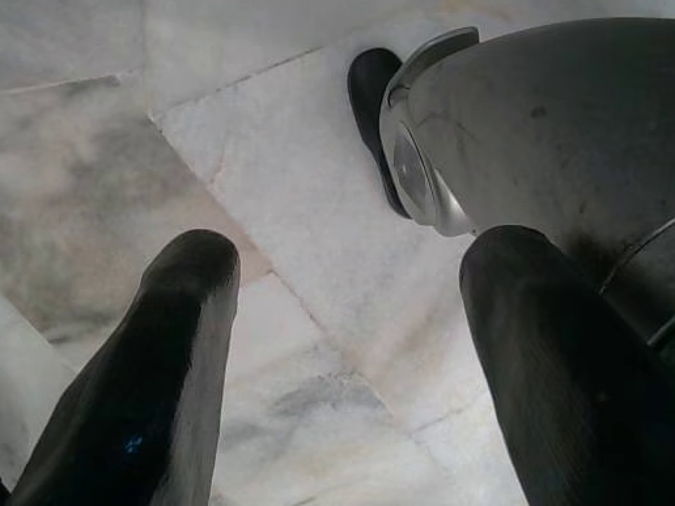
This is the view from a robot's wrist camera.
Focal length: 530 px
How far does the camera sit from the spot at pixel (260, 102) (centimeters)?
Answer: 53.8 centimeters
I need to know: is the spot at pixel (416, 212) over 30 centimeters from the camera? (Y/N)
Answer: Y
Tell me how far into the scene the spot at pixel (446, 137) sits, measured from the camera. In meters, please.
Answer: 0.162 meters
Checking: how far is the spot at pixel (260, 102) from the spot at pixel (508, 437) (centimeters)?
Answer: 49.7 centimeters
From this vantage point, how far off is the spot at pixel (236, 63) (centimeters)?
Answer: 52.5 centimeters
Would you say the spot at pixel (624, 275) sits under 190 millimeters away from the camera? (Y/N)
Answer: Y
